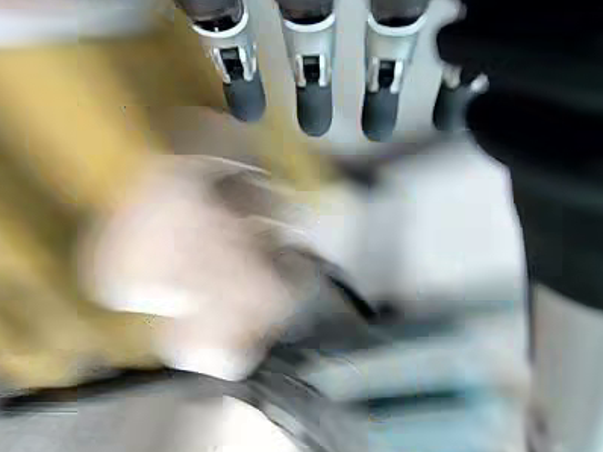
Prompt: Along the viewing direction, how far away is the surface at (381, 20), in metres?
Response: ~0.161m.

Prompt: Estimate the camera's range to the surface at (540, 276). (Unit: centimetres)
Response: ~11.3cm.

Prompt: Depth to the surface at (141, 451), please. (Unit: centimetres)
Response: ~90.9cm.

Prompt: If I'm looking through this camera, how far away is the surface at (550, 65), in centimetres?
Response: ~5.5cm.

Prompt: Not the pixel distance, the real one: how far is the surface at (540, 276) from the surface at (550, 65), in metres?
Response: ~0.074m.

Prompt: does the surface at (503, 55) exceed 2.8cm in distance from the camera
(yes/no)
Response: Yes.

